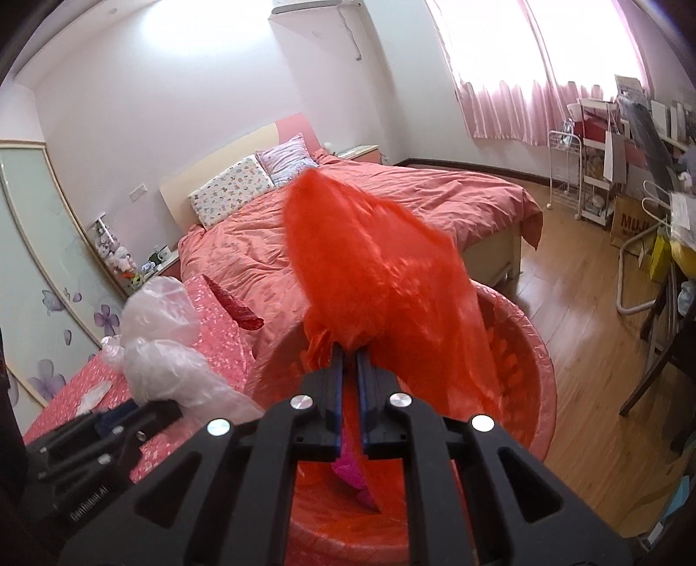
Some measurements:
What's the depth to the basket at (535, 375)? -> 15.7 cm
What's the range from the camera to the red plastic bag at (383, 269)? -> 11.4 cm
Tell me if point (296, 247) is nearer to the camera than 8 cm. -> No
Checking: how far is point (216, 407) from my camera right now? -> 10.8 cm
